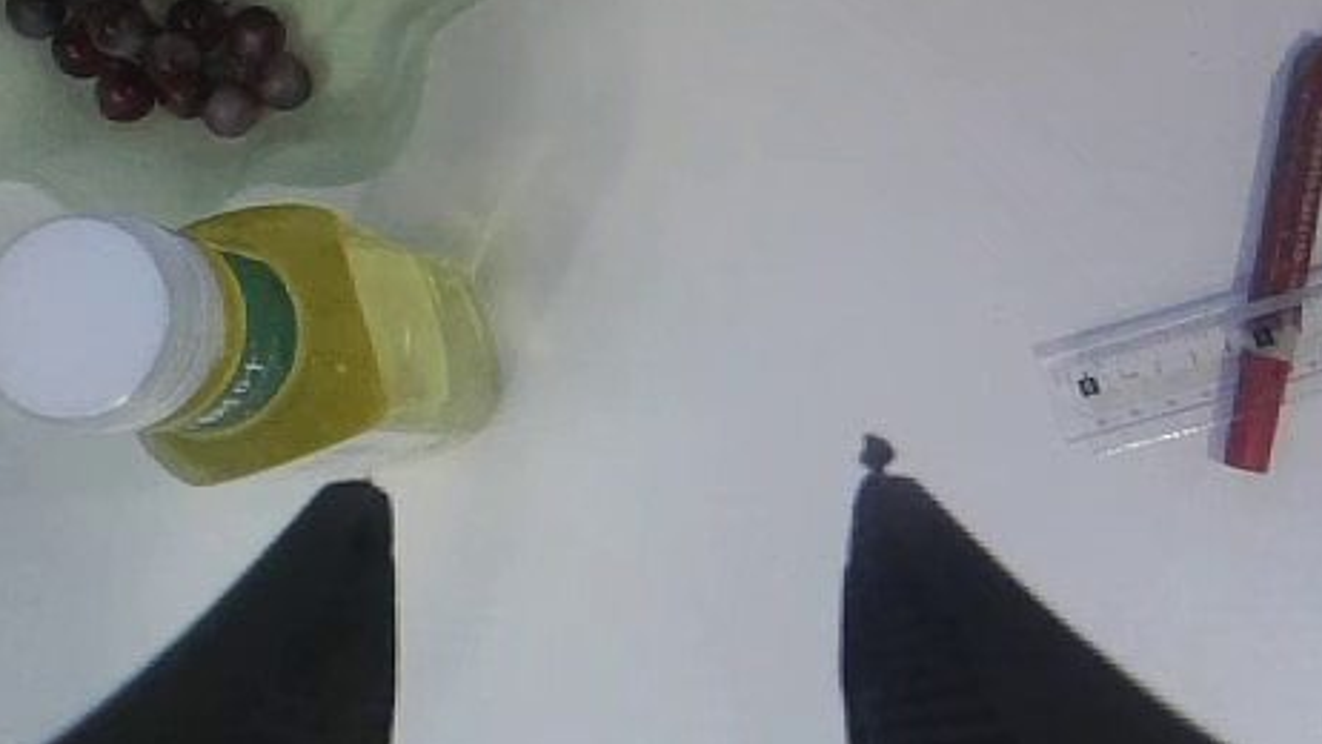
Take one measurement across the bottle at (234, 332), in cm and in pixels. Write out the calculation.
Actual span ≈ 6.0 cm
Edges: (229, 213), (242, 473)
Span in the image = √((242 - 229)² + (473 - 213)²) = 260 px
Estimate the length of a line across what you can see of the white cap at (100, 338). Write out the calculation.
Actual span ≈ 3.8 cm
Edges: (100, 218), (100, 427)
Span in the image = 427 - 218 = 209 px
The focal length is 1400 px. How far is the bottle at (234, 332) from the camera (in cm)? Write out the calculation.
Depth = focal length × actual span / span in the image = 1400 × 6.0 / 260 = 32.3 cm
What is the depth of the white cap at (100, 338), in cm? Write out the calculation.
Depth = focal length × actual span / span in the image = 1400 × 3.8 / 209 = 25.5 cm
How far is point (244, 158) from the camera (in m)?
0.458
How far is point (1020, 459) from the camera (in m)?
0.423
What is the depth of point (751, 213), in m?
0.447
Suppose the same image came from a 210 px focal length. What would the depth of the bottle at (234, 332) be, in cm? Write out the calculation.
Depth = focal length × actual span / span in the image = 210 × 6.0 / 260 = 4.8 cm
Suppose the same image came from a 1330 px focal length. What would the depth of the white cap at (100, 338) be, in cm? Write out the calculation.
Depth = focal length × actual span / span in the image = 1330 × 3.8 / 209 = 24.2 cm
